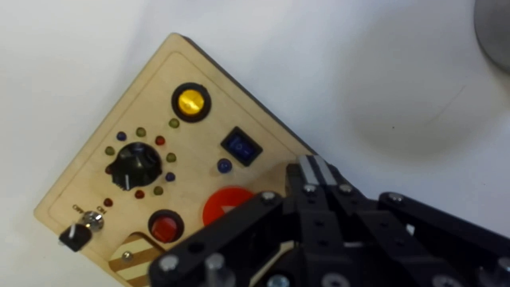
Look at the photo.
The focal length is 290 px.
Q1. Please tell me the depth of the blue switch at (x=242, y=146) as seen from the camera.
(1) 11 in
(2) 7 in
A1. (2) 7 in

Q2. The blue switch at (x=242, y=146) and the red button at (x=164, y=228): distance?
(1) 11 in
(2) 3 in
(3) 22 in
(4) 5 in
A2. (2) 3 in

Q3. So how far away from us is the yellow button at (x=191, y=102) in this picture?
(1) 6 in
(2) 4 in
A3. (1) 6 in

